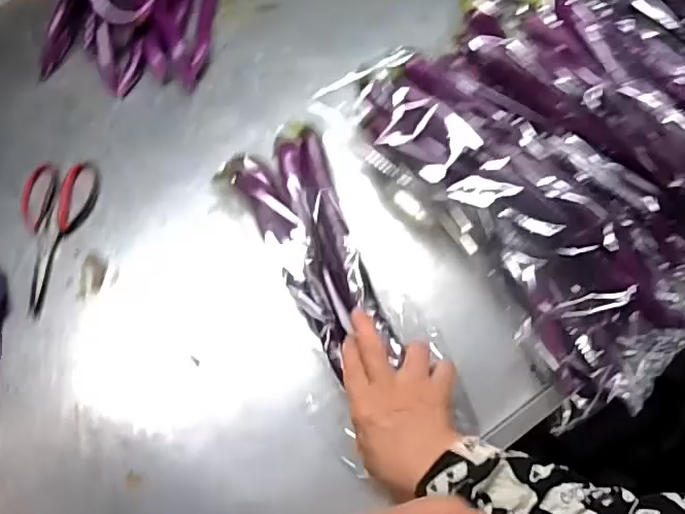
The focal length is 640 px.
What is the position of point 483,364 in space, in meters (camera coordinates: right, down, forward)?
(0.131, 0.101, 0.581)

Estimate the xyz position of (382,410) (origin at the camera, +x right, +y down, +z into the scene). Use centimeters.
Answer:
(3.1, 12.2, 49.3)

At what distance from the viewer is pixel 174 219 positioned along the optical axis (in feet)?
2.229

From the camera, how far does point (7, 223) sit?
719 mm

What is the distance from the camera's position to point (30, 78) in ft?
2.575

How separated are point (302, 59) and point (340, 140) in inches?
6.79

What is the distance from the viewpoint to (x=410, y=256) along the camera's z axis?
0.633 m

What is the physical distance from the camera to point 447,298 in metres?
0.611

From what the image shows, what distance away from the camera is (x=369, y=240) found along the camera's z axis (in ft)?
2.094

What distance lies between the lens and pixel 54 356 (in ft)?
2.080

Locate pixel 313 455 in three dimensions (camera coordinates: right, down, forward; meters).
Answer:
(-0.029, 0.184, 0.571)

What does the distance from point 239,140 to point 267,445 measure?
340mm

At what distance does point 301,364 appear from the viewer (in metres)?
0.600

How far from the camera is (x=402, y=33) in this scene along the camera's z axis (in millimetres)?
768
